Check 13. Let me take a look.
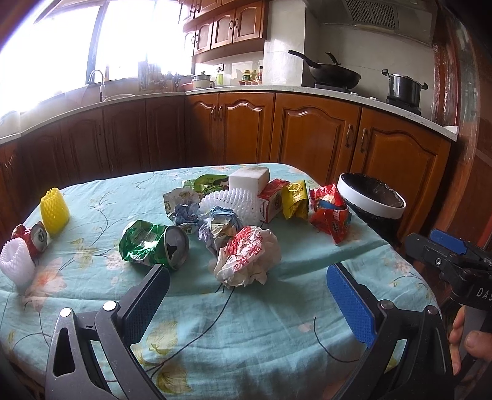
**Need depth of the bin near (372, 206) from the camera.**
14.8 in

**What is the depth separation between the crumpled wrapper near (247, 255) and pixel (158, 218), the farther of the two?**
5.0 in

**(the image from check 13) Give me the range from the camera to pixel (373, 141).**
27.2 in

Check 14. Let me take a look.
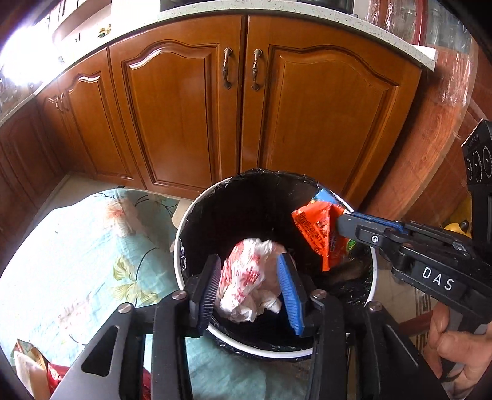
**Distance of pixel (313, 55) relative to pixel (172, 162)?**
20.7 in

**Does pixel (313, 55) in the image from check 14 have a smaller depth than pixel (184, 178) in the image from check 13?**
yep

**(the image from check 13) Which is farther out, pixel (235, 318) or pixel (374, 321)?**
pixel (235, 318)

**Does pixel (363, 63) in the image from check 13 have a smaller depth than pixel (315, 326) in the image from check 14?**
nope

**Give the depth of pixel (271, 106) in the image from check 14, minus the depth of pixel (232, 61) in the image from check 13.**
-44.2 in

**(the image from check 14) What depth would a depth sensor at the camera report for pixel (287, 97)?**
15.5 in

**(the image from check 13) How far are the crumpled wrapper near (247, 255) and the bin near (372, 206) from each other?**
12.9 in

